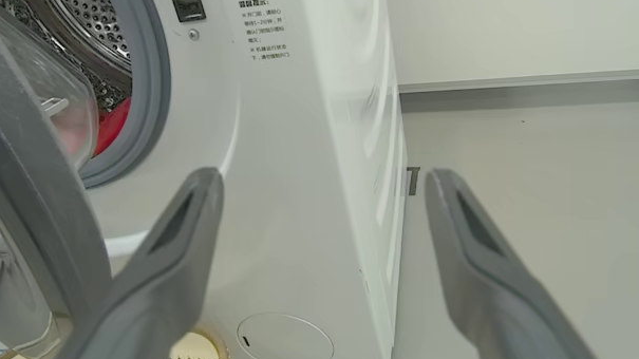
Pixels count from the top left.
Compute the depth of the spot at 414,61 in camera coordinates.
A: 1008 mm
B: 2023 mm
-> A: 1008 mm
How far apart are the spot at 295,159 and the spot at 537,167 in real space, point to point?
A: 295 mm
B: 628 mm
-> B: 628 mm
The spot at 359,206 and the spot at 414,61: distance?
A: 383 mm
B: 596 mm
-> B: 596 mm
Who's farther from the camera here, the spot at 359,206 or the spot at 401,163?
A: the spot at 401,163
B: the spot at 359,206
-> A: the spot at 401,163
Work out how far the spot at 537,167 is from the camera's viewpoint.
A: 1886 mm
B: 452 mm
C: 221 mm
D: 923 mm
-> D: 923 mm
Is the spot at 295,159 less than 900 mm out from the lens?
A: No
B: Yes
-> B: Yes
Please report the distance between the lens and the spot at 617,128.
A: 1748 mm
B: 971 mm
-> B: 971 mm
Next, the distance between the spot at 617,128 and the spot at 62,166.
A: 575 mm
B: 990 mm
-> B: 990 mm
